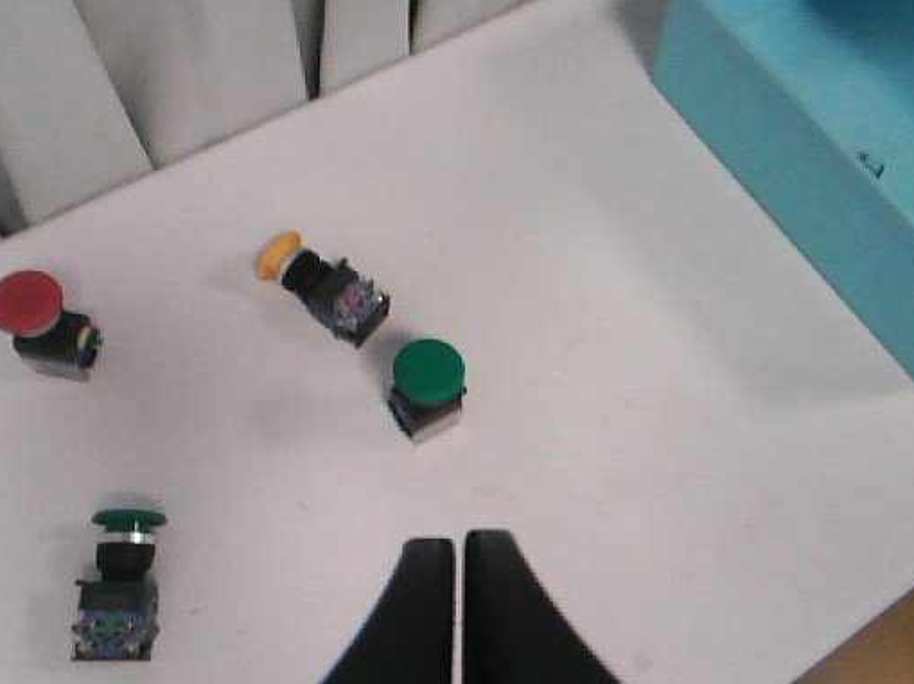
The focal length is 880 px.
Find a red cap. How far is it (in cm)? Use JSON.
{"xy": [24, 302], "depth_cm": 47.0}
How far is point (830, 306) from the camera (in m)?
0.588
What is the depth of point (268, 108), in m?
0.608
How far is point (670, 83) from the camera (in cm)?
63.1
